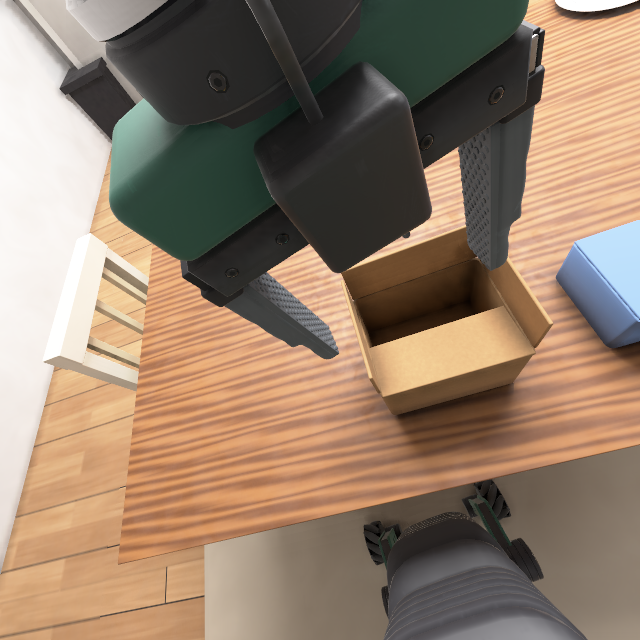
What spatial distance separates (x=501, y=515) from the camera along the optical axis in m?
1.004

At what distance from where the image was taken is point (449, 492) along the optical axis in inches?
45.18

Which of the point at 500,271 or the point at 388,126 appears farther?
the point at 500,271

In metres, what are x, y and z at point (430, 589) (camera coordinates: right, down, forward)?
(0.193, 0.470, 0.555)

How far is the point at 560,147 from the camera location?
0.737 metres

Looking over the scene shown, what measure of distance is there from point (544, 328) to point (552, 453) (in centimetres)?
23.5

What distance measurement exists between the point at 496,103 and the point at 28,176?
3402mm

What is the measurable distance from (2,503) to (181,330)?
1.776m

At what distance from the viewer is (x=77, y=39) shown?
2.904m

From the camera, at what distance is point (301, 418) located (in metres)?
0.635

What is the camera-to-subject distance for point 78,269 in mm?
856

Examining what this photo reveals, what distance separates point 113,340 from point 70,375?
0.344m

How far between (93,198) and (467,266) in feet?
11.714

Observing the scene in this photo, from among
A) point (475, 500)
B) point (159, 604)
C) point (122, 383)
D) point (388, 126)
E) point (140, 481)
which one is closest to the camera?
point (388, 126)

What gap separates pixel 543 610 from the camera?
0.391m

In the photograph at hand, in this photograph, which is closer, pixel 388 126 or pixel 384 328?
pixel 388 126

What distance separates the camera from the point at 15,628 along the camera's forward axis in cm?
141.6

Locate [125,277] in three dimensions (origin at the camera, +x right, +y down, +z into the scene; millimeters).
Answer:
(-638, -139, 1044)

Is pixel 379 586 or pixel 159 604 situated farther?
pixel 159 604

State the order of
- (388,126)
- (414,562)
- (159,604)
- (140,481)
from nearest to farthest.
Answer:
(388,126), (414,562), (140,481), (159,604)

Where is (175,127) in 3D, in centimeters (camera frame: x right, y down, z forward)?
(-3.5, -4.6, 7.6)

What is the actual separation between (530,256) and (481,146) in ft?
2.093

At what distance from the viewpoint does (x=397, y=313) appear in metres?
0.622
